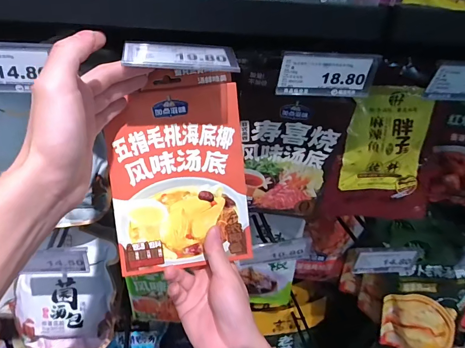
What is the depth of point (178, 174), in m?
0.340
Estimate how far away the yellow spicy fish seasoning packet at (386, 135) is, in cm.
48.7
